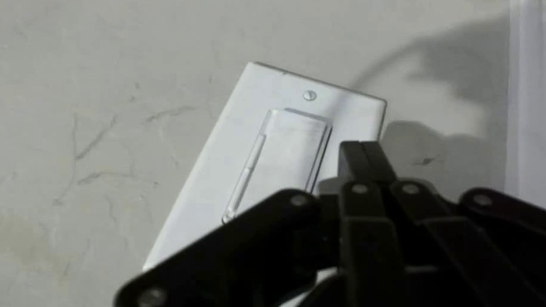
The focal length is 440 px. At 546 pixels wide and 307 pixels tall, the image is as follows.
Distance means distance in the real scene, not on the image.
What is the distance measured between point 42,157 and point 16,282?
2.33 inches

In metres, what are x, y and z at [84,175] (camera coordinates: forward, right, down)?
(0.209, -0.088, 0.010)

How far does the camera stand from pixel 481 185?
0.706 feet

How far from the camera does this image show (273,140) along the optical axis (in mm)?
219

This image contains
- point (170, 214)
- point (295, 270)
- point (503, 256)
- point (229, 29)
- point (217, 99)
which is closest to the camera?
point (503, 256)

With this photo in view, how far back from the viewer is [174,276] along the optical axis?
0.09 meters

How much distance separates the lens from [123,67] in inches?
9.67

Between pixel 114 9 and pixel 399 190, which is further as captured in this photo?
pixel 114 9

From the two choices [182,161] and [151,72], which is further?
[151,72]

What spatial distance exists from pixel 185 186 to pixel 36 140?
79 millimetres

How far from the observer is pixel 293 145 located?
218 millimetres

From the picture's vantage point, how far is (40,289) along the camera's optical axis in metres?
0.18

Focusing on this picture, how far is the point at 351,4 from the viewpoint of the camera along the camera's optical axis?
28.6 cm

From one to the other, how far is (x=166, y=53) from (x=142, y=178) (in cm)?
8.2

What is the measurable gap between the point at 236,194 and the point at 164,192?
0.111 feet

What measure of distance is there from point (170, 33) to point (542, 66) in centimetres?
22.0

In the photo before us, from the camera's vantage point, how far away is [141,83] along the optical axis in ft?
0.79

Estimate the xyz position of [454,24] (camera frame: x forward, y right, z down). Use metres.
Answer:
(0.280, 0.118, -0.084)

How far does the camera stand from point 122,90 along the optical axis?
0.24 meters

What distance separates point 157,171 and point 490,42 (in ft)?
0.71

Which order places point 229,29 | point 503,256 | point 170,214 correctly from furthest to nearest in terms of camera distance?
1. point 229,29
2. point 170,214
3. point 503,256

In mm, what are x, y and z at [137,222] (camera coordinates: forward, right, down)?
(198, -60, 30)

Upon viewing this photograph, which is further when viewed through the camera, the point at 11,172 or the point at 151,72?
the point at 151,72
